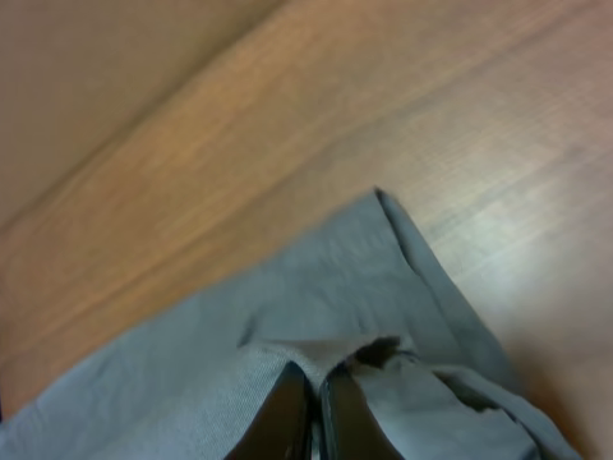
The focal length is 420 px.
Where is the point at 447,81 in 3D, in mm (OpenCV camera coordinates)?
(108, -114, 314)

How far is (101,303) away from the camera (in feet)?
1.446

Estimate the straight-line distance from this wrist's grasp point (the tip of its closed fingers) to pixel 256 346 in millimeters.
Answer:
259

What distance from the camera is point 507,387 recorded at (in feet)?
0.843

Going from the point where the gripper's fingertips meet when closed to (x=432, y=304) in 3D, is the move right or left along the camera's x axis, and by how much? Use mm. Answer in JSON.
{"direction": "right", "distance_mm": 85}

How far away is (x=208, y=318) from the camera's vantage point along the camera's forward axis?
14.70 inches

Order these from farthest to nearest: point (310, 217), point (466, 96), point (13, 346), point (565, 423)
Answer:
1. point (13, 346)
2. point (310, 217)
3. point (466, 96)
4. point (565, 423)

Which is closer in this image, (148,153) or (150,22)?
(150,22)

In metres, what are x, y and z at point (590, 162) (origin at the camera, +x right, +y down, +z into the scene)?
(0.185, -0.044, 0.263)

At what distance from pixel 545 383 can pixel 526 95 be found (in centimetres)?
19.4

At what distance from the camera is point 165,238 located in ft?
1.363

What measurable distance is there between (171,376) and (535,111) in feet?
1.217

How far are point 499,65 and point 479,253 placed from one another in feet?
0.456

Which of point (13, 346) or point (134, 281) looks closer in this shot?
point (134, 281)

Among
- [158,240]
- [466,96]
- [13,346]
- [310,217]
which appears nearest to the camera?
[466,96]

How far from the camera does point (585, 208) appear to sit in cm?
26.0

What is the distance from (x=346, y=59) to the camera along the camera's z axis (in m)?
0.357

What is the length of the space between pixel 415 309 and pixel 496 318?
2.06 inches

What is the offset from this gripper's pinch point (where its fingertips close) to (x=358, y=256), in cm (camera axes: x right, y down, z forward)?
(3.7, -1.5, 21.7)

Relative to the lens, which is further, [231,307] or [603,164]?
[231,307]

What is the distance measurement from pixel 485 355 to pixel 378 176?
15.0cm

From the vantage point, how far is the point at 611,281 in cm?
24.8

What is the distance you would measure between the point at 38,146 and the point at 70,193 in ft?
0.242

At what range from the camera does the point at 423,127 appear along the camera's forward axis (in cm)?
31.7

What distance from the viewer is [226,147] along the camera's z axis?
400mm

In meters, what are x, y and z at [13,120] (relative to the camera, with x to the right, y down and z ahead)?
(-0.278, -0.104, 0.394)

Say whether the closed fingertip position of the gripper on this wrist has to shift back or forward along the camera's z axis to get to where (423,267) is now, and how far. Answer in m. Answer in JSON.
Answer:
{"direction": "forward", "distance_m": 0.196}
